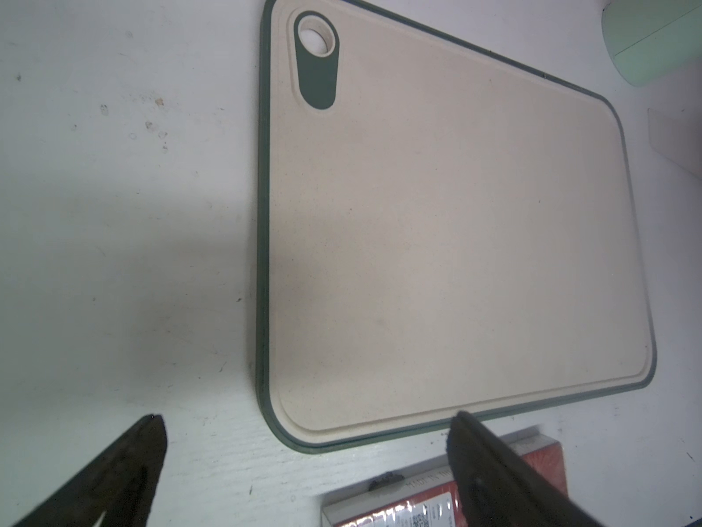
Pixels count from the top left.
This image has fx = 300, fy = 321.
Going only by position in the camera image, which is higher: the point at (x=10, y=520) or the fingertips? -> the fingertips
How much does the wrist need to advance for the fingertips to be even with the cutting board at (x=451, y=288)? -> 4.8 in
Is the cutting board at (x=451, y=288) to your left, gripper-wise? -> no
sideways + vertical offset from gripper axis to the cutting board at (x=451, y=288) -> right by 4.1 in, then down by 1.1 in
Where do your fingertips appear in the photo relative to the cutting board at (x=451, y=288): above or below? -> below
